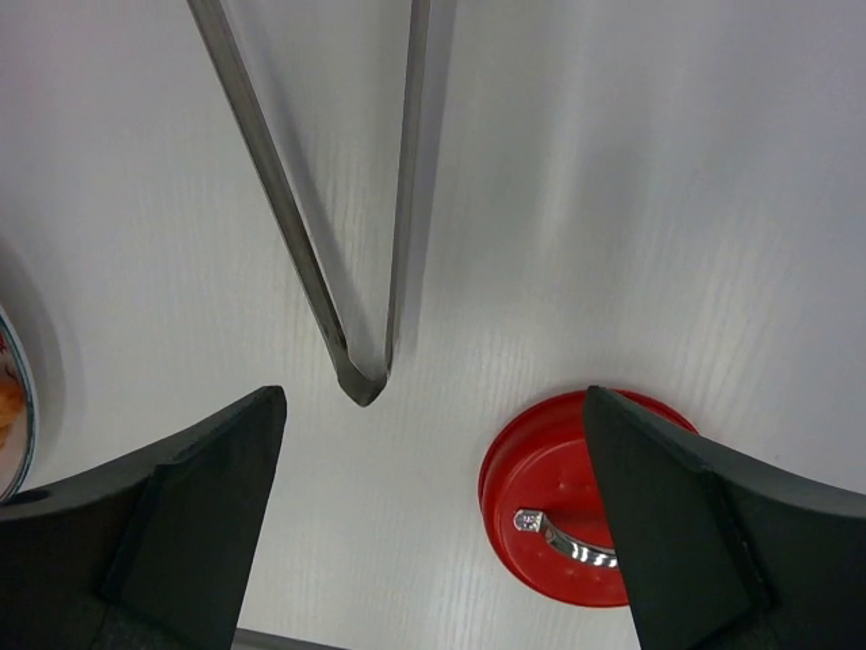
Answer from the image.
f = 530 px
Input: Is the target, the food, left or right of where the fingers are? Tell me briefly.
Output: Looks like left.
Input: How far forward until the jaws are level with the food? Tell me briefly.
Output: 51 mm in the pointing direction.
